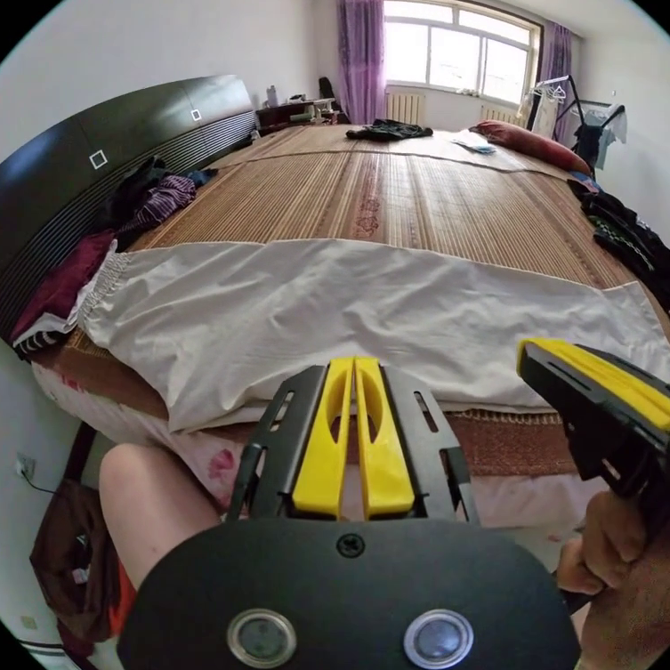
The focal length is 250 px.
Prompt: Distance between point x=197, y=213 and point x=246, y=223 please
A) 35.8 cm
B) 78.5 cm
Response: A

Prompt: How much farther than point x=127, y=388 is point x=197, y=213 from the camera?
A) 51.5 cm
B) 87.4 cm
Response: A

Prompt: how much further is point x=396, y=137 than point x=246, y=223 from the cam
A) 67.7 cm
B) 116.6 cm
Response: A

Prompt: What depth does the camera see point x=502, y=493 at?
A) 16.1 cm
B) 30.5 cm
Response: B

